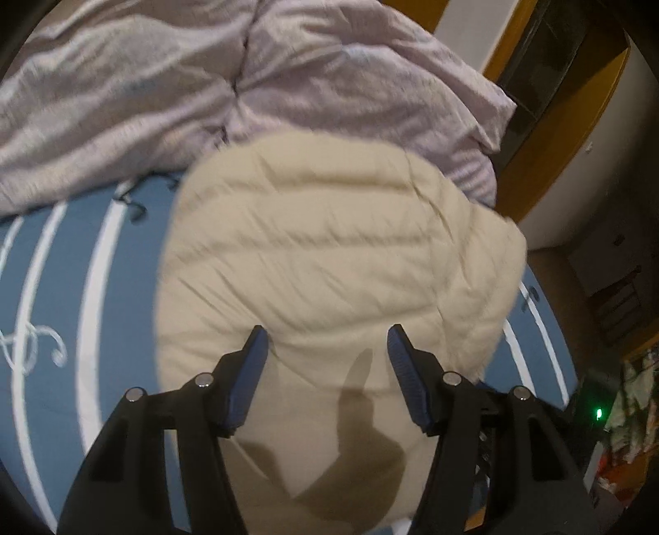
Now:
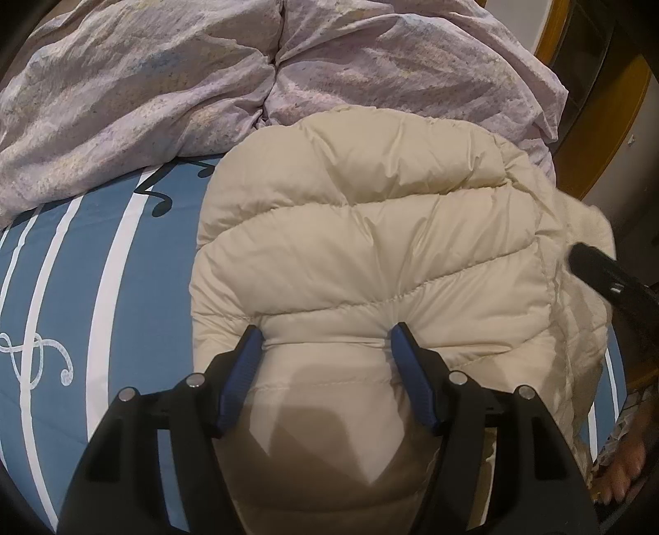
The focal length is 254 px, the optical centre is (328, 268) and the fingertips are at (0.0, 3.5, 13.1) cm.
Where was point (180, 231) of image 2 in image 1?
[155, 238]
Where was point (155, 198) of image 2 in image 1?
[132, 207]
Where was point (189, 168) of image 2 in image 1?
[159, 181]
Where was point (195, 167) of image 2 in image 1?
[164, 180]
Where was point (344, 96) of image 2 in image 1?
[291, 121]
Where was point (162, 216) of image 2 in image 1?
[138, 224]
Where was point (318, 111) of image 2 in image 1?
[268, 135]
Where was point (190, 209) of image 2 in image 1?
[162, 218]
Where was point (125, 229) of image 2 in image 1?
[106, 233]
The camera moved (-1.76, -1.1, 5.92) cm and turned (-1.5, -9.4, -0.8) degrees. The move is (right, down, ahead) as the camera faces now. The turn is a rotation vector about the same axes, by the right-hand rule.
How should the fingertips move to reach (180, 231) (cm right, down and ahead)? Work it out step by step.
Match in image 1: (155, 238)
Lens distortion: too large to triangulate
Depth: about 20.8 cm
Right of the camera: about -13.9 cm
Down from the camera: about -3.4 cm
Offset = (right, down, depth) - fingertips = (-13.9, -3.4, 20.8) - (0.0, 3.5, 13.1) = (-13.9, -6.9, 7.7) cm
Between the fingers? no
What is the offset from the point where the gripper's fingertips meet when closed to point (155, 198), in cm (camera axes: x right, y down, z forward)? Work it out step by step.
Match in image 1: (132, 207)
Lens distortion: too large to triangulate
Depth: about 22.6 cm
Right of the camera: about -19.2 cm
Down from the camera: about -7.8 cm
Offset = (right, down, depth) - fingertips = (-19.2, -7.8, 22.6) - (0.0, 3.5, 13.1) = (-19.2, -11.3, 9.5) cm
Between the fingers? no
